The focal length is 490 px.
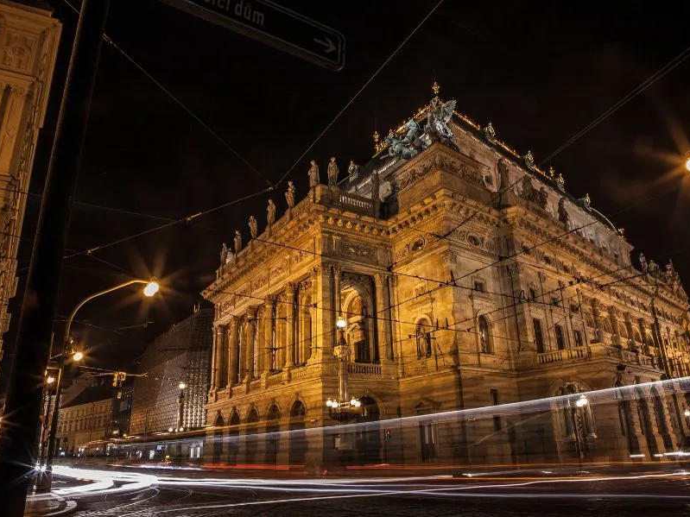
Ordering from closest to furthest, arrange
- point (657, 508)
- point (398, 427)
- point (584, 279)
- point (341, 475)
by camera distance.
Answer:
point (657, 508), point (341, 475), point (398, 427), point (584, 279)

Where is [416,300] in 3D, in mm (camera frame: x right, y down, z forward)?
(4618, 2711, 31037)

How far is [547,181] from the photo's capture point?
5281 cm

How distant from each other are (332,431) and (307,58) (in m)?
25.3

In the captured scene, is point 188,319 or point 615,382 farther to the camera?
point 188,319

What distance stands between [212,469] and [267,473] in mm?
10320

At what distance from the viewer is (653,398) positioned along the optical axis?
105 ft

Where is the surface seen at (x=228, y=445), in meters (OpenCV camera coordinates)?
(-9.34, 15.05, 39.21)

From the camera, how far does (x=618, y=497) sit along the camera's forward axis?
1081cm

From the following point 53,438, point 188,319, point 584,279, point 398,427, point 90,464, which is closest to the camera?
point 53,438

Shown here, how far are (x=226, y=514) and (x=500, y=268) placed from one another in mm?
25861

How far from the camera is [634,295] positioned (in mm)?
49465

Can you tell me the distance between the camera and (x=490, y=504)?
1059 cm

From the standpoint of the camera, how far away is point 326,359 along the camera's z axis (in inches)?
1147

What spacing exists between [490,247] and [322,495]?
22.6m

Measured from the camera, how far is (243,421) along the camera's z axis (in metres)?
37.3

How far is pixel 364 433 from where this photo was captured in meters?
29.0

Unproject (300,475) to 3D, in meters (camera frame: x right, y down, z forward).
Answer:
(-2.21, 10.93, 24.55)

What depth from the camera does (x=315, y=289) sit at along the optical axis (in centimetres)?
3107

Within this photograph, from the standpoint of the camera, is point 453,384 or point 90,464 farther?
point 90,464

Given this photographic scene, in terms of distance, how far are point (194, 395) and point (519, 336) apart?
56.6m

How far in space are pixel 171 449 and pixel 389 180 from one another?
43270 mm
